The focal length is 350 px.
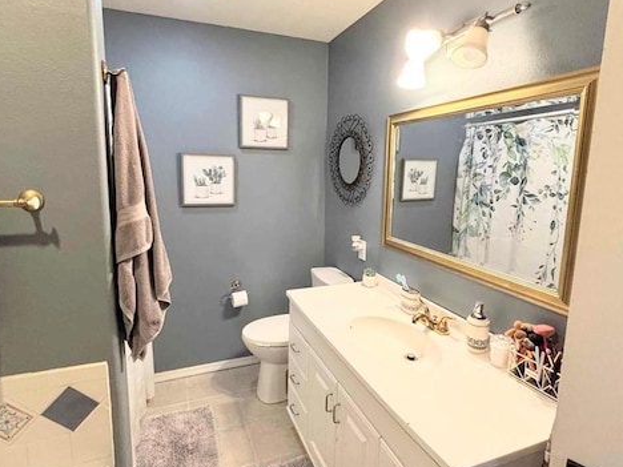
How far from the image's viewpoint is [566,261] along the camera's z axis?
1.12 m

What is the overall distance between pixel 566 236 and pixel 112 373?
1429 mm

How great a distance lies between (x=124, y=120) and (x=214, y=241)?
4.84ft

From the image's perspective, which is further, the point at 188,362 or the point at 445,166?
the point at 188,362

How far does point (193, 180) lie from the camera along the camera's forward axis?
230cm

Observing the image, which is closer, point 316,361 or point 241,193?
point 316,361

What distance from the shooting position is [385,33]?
73.4 inches

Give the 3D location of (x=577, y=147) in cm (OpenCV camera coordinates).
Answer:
(80, -26, 108)

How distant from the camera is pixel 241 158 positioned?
2.40m

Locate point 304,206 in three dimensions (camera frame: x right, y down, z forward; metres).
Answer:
(-0.06, -0.20, 2.63)

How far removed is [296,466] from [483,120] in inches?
72.2

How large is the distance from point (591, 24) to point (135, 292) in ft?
5.02

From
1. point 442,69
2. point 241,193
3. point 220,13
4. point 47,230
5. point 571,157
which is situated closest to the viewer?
point 47,230

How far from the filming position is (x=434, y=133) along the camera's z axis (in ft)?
5.35

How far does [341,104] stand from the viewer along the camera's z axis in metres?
2.35

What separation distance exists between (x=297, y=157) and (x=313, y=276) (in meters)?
0.86

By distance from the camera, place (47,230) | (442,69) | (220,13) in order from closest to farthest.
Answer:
(47,230), (442,69), (220,13)

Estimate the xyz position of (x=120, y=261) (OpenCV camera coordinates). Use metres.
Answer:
(-0.56, 0.08, 1.03)

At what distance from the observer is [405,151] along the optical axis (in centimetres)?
181

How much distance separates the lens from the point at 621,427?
0.61 meters

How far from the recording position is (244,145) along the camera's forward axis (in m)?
2.38

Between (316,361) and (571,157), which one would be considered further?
(316,361)

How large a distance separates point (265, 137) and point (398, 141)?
98 centimetres
